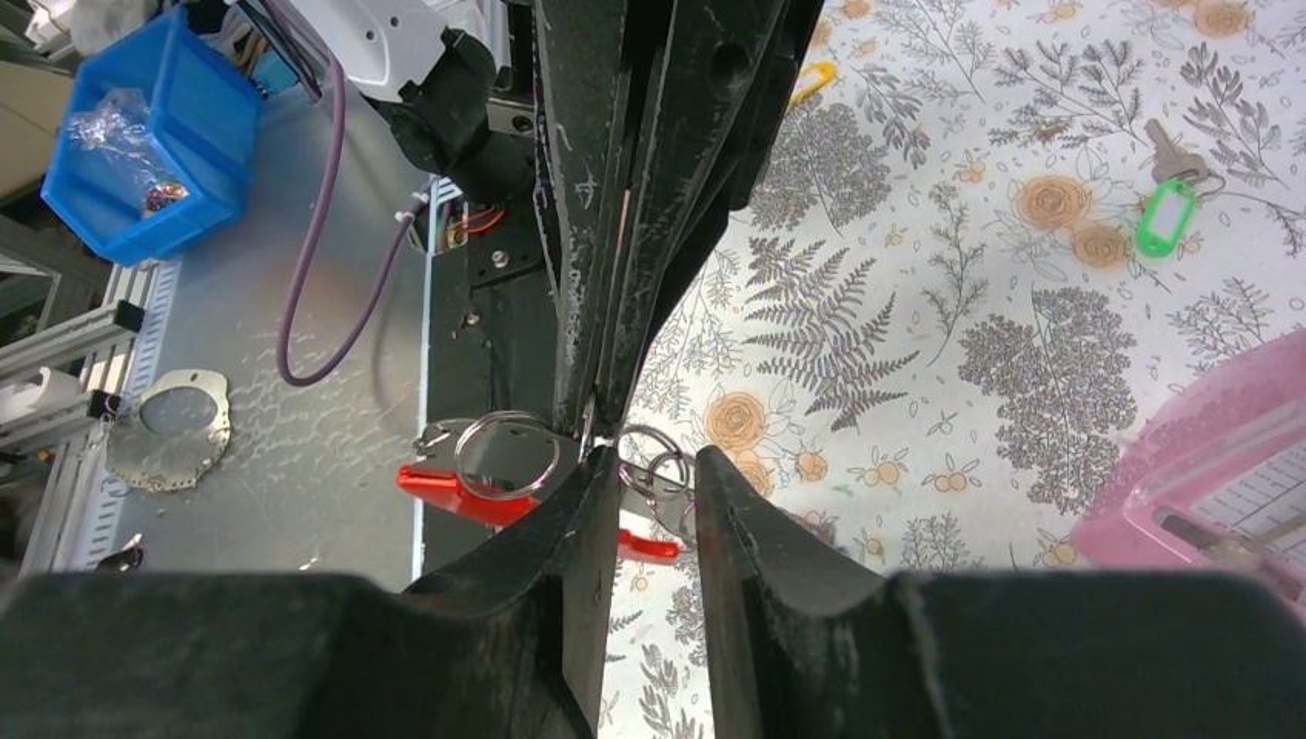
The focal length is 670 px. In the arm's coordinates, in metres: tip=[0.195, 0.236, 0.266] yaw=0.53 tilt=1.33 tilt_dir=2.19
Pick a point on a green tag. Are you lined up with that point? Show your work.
Green tag: at (1172, 203)
Spot straight below the gripper: (825, 596)
Gap right in the image ≈ 0.219 m
Gap up in the image ≈ 0.201 m
Image right, in the arm's axes = (cos(yaw), sin(yaw)) = (cos(0.53), sin(0.53)) = (0.863, 0.506)
Image up, in the arm's axes = (-sin(yaw), cos(yaw)) = (-0.506, 0.863)
Move = gap right × image right + gap up × image up = 0.219 × (0.863, 0.506) + 0.201 × (-0.506, 0.863) = (0.087, 0.284) m
Target = tip + move = (0.195, 0.236) + (0.087, 0.284) = (0.282, 0.520) m
Distance to move = √(0.087² + 0.284²) = 0.297 m
Lined up (within 0.02 m)? 0.297 ≥ 0.02, so no
